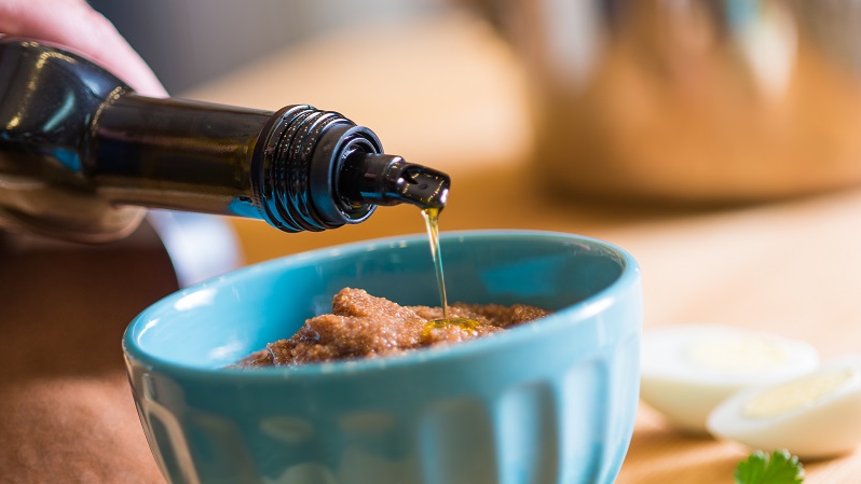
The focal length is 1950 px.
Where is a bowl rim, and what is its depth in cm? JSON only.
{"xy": [394, 359], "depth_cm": 43.2}
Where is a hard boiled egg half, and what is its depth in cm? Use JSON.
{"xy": [713, 368], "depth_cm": 59.7}
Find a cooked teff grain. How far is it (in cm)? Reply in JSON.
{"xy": [384, 330], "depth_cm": 46.9}
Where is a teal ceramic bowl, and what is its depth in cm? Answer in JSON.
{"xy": [400, 434], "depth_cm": 43.7}
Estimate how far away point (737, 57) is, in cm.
80.7
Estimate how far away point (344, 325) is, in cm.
47.3
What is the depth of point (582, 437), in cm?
45.5
